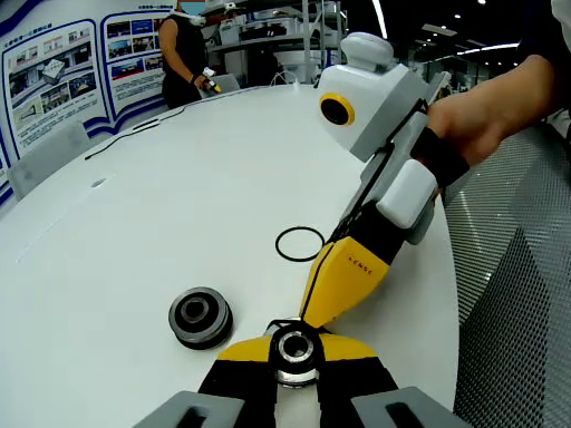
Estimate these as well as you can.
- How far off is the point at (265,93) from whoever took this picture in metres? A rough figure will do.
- 1.14 m
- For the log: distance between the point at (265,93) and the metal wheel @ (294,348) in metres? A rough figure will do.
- 1.26 m
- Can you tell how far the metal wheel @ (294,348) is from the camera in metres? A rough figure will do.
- 0.12 m
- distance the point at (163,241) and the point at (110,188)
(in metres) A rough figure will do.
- 0.24 m
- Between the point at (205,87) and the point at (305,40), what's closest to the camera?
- The point at (205,87)
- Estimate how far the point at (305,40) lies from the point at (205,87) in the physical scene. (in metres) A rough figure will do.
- 1.21 m
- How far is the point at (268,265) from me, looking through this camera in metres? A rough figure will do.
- 0.19 m
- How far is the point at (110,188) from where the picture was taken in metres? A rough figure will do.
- 0.35 m
